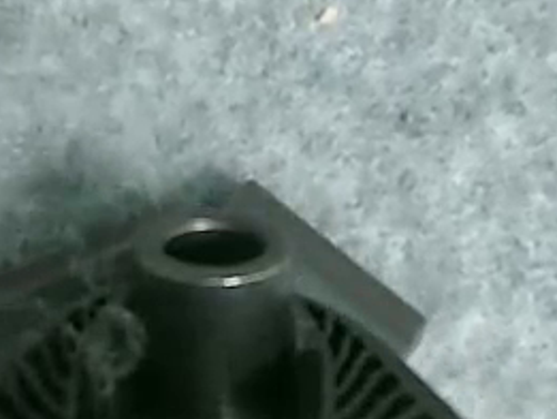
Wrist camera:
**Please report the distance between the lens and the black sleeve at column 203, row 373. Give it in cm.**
11.1

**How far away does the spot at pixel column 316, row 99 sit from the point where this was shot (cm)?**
15.4

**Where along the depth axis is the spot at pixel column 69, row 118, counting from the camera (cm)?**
15.4

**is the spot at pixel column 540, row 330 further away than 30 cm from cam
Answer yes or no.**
no

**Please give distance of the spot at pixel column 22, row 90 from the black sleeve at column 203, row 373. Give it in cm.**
6.7

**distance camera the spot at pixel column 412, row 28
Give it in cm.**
15.6

